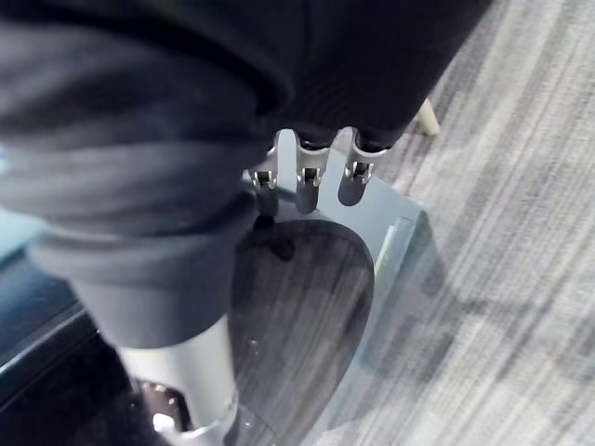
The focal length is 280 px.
Input: Work out whether the point at (73, 408) or the point at (387, 75) is the more distant one.
A) the point at (387, 75)
B) the point at (73, 408)
Output: B
Input: Answer this for the image: the point at (384, 370) closer to the camera than the point at (495, 48)?
A) Yes
B) No
Output: B
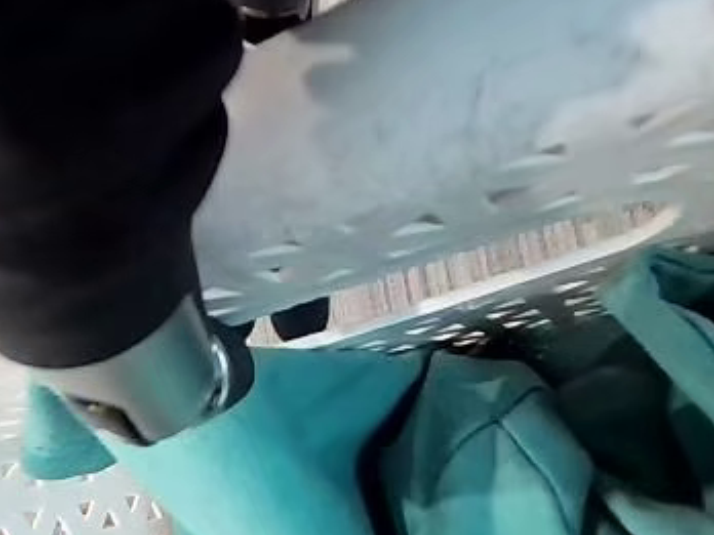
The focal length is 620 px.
Input: Answer this for the image: the point at (573, 7) closer to the camera than the point at (511, 206)?
A) No
B) Yes
Output: B
